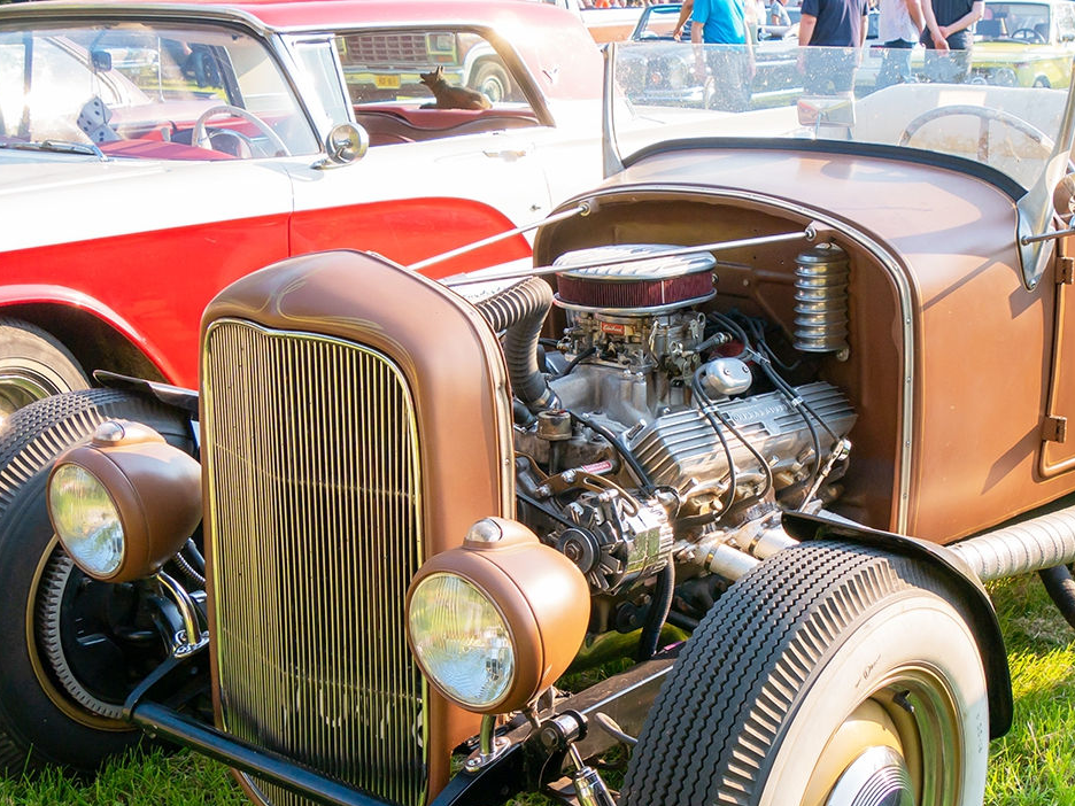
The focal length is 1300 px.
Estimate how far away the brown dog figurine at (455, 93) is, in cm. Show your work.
Endpoints: (422, 73), (488, 109)
Physical span ≈ 30.6 cm
Apparent span = √((488 - 422)² + (109 - 73)²) = 75 px
Distance = focal length × physical span / apparent span = 1300 × 30.6 / 75 = 530.4 cm
